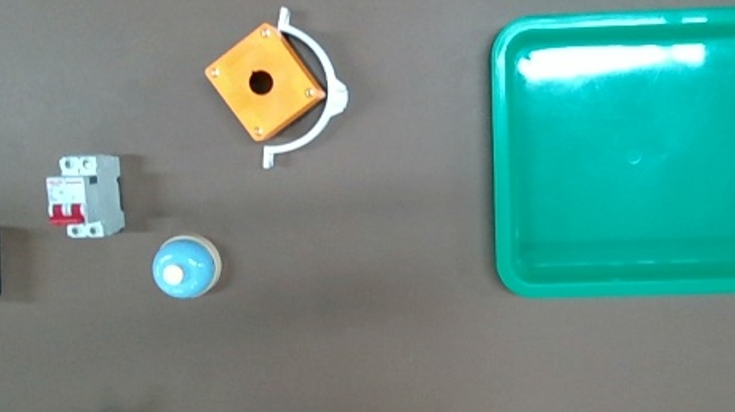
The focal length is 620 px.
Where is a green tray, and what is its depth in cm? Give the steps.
Location: (678, 144)
Edges: (675, 10), (683, 293)
Size in pixels = sqrt((683 - 675)**2 + (293 - 10)**2) = 283 px
Actual size ~ 26.1 cm
Depth = focal length * actual size / size in pixels = 620 * 26.1 / 283 = 57.2 cm
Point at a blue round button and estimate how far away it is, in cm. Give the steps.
Location: (187, 261)
Edges: (152, 266), (221, 266)
Size in pixels = 221 - 152 = 69 px
Actual size ~ 6.4 cm
Depth = focal length * actual size / size in pixels = 620 * 6.4 / 69 = 57.5 cm
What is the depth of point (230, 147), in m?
0.613
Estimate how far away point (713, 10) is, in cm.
54.8
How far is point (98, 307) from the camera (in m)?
0.646
